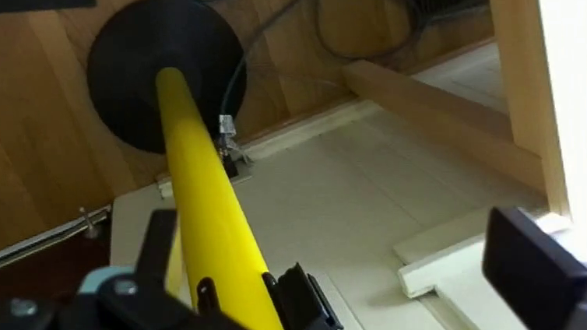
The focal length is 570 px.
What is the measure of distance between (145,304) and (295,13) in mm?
1123

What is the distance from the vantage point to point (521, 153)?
73.9cm

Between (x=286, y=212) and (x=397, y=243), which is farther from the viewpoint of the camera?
(x=286, y=212)

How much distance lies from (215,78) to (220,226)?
0.76 metres

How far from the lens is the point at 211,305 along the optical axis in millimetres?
355

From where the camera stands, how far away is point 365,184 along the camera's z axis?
982 mm

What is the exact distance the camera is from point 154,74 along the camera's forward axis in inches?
44.53

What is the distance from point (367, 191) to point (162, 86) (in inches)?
17.19

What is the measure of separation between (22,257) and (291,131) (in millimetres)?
651

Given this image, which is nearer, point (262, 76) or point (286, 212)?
point (286, 212)

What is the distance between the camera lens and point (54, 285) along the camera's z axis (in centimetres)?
108.0

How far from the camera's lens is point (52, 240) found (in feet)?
3.95

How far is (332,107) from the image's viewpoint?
1.26m

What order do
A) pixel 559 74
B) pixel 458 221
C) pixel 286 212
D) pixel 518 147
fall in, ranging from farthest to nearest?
pixel 286 212 → pixel 458 221 → pixel 518 147 → pixel 559 74

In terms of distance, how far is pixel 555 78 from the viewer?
59.4 cm

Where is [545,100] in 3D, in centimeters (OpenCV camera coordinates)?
(25.8, -6.8, 62.3)

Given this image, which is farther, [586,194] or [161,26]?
[161,26]

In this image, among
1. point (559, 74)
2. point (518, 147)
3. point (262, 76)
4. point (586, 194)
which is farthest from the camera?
point (262, 76)

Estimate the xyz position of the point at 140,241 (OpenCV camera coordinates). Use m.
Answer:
(-0.280, 0.141, 1.023)

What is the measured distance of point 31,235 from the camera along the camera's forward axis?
3.950 feet

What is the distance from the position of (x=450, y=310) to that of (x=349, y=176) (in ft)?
1.25

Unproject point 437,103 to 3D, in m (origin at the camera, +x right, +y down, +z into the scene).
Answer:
(0.230, -0.100, 0.959)

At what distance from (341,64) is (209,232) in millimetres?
867
